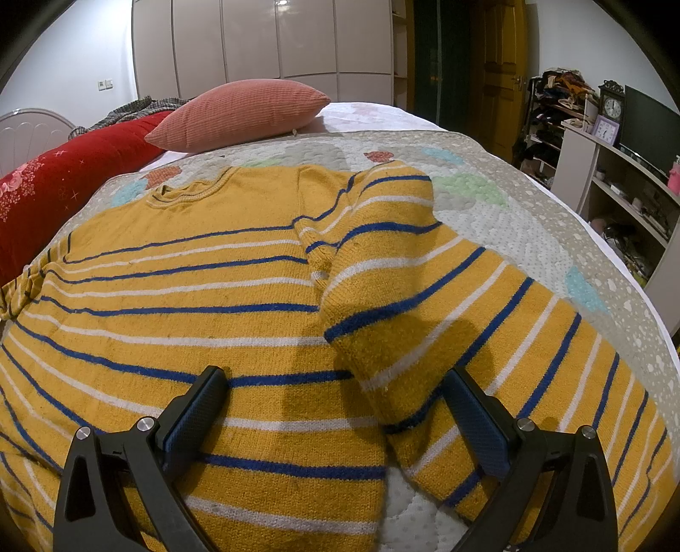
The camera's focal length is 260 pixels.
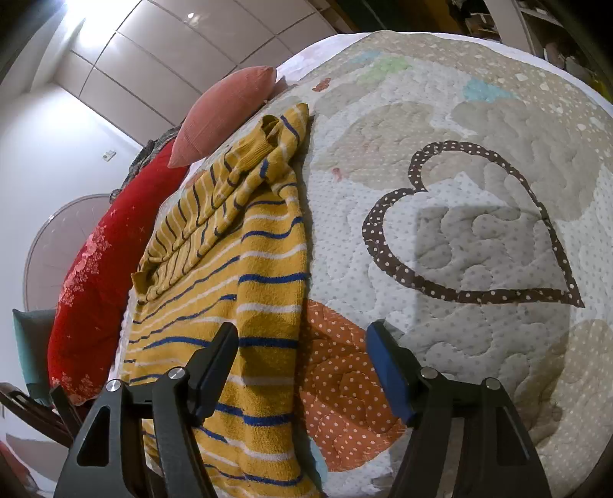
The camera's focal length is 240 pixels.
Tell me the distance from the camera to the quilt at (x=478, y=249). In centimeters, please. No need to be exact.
about 9cm
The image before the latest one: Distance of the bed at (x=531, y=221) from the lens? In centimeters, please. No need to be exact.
about 20cm
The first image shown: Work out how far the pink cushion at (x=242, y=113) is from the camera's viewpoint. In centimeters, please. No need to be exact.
about 41cm
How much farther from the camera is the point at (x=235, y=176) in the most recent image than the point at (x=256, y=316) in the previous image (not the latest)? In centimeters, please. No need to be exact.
13cm
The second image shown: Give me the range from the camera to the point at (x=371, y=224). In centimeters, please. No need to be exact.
about 13cm
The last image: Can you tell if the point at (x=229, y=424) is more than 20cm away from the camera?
no
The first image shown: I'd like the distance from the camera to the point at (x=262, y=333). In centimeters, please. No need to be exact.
about 12cm
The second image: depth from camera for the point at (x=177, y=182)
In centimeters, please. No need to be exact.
about 80cm
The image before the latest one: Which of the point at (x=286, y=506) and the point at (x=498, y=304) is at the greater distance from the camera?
the point at (x=498, y=304)
